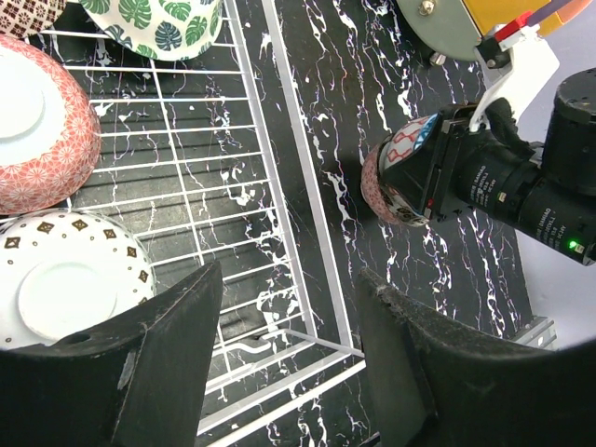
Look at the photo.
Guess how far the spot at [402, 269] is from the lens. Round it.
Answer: 20 in.
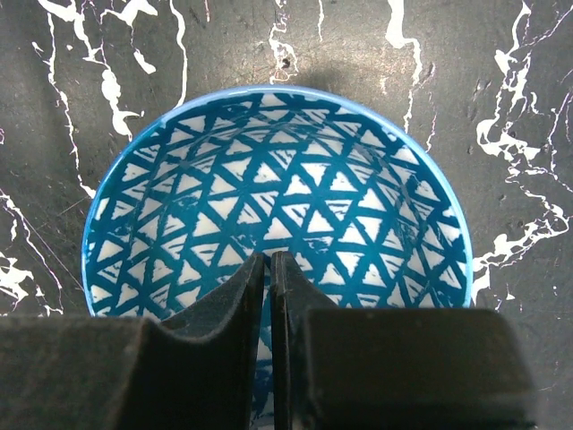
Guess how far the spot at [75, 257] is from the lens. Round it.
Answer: 7 in.
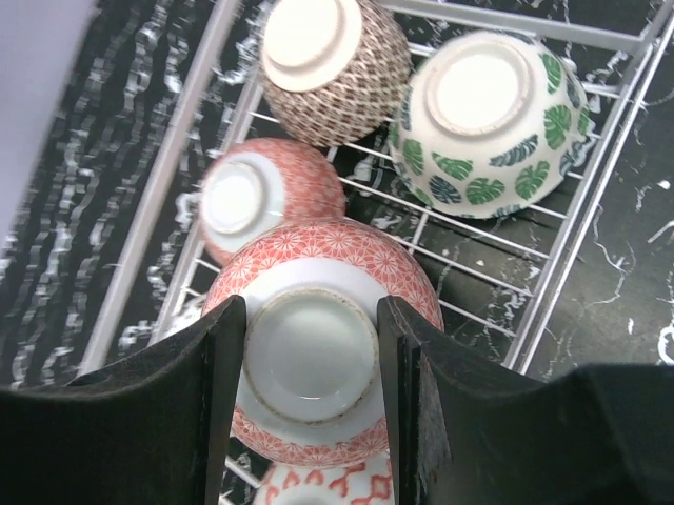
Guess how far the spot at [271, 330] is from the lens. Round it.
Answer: 6 in.
